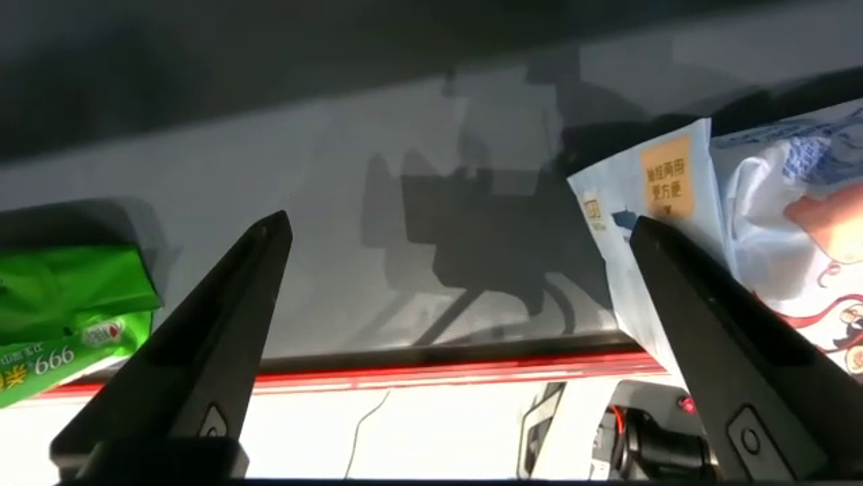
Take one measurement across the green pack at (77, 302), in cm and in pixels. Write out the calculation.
Actual size ≈ 6.5 cm
Edges: (76, 246), (80, 375)
Apparent size = √((80 − 76)² + (375 − 246)²) = 129 px
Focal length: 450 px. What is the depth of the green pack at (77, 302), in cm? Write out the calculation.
Depth = focal length × actual size / apparent size = 450 × 6.5 / 129 = 22.7 cm
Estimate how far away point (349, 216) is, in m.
0.228
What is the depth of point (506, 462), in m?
1.112
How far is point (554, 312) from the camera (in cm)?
20.6
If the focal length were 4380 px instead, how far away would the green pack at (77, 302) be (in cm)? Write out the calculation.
Depth = focal length × actual size / apparent size = 4380 × 6.5 / 129 = 220.7 cm
